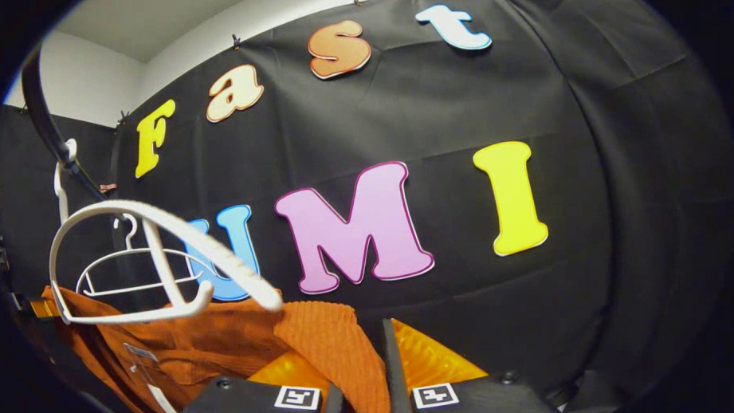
### How far back from the lens is the spot at <403, 164>, in inches?
Roughly 21.8 inches

### I'd like to know the distance between the spot at <318, 287> and the spot at <421, 222>. I need it in inches.
Roughly 11.8 inches

### What depth does the camera see the spot at <220, 88> at, in inches?
Roughly 26.8 inches

### Could you estimate how far the spot at <463, 183> is from the camera, in inches?
Roughly 20.7 inches

### camera to the spot at <335, 239> distance pls
I need it in inches.
Roughly 22.6 inches

